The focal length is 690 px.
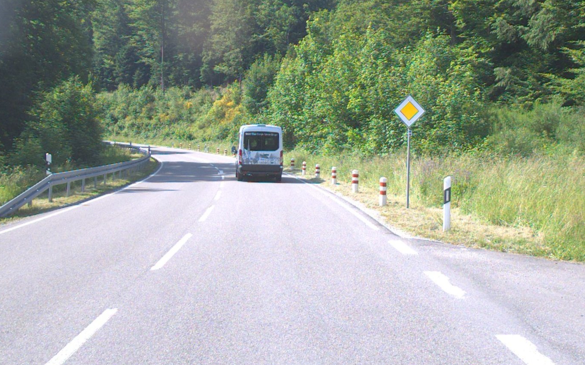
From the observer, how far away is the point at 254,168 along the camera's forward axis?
30025 millimetres

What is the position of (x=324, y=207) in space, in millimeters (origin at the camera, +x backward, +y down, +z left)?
(-17954, 619, -840)

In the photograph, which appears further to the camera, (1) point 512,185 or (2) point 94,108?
(2) point 94,108

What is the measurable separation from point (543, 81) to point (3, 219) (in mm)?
31429

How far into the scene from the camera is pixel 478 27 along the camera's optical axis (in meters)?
43.4

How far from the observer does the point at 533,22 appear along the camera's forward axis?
37.7 meters

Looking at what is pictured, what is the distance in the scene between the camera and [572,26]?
119 feet

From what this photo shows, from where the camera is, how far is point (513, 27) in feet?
128

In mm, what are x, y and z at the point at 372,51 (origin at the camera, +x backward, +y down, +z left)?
(-41736, -7609, -4851)

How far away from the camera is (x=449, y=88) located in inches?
1319

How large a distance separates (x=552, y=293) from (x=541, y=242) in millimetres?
4177

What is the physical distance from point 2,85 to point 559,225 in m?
39.9

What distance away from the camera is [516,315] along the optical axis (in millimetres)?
6506

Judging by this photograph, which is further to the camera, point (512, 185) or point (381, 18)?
point (381, 18)

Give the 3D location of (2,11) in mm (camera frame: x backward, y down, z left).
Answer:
(-42981, -10072, 17839)

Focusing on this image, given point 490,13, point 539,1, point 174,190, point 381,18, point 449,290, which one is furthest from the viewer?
point 381,18

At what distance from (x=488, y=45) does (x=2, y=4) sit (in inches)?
1213

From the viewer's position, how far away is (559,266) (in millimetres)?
9735

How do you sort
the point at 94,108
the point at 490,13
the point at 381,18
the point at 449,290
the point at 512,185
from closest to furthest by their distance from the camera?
the point at 449,290, the point at 512,185, the point at 490,13, the point at 94,108, the point at 381,18

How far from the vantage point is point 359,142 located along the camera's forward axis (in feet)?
128

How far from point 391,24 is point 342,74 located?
56.2 ft

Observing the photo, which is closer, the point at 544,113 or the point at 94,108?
the point at 544,113

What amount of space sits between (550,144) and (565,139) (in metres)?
0.61
